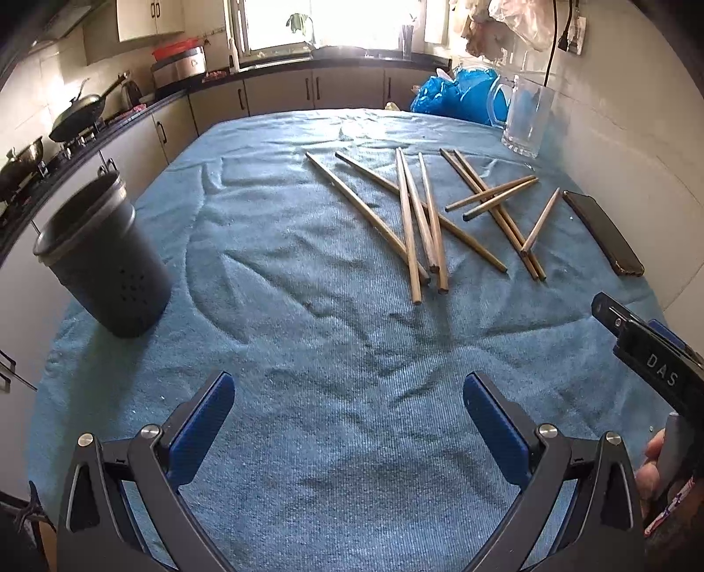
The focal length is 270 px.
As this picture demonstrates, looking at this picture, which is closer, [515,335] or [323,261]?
[515,335]

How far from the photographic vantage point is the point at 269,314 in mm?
171

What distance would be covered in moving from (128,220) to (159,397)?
0.114 metres

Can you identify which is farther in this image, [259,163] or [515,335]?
[259,163]

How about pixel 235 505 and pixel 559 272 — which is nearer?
pixel 235 505

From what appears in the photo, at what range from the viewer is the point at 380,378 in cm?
14.6

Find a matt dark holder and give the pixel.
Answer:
[102, 268]

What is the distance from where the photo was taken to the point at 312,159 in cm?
30.1

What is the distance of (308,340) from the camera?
0.526 ft

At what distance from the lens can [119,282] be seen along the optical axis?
12.7cm

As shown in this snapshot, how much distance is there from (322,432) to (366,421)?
0.077ft

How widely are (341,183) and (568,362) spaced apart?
260 mm

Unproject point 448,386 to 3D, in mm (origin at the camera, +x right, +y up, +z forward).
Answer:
(57, -53, 141)

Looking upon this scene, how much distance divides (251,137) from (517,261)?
425 millimetres

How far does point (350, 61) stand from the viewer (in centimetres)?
97.8

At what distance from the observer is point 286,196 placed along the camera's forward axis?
255 mm

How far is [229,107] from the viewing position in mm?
1128

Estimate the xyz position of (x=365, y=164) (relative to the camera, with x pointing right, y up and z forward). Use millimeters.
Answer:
(19, 156, 299)
